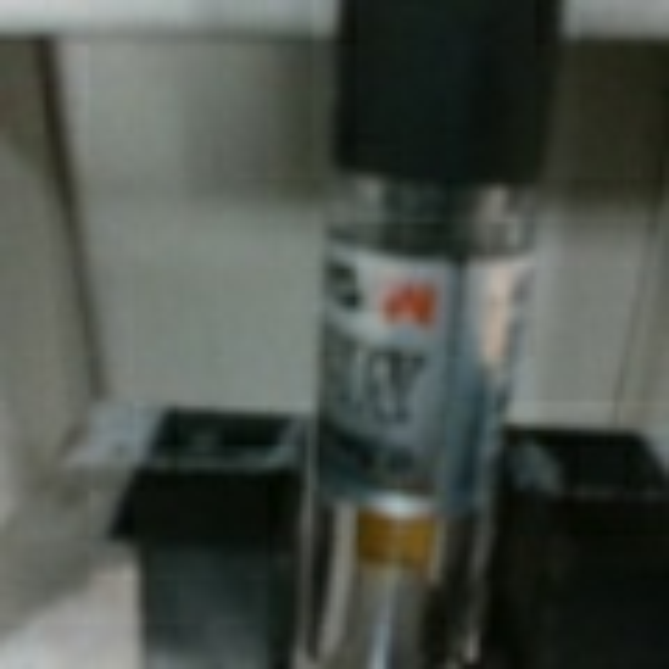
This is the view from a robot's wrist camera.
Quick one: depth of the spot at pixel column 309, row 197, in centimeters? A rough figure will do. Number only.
7
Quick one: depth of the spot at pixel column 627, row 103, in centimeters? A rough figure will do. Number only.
7
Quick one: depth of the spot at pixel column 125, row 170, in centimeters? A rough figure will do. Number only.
7
